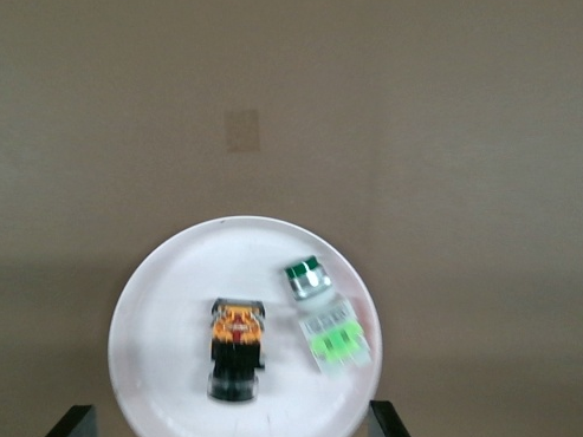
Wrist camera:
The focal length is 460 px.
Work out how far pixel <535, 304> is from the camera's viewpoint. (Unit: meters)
Roughly 0.345m.

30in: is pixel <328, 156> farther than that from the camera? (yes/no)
No.

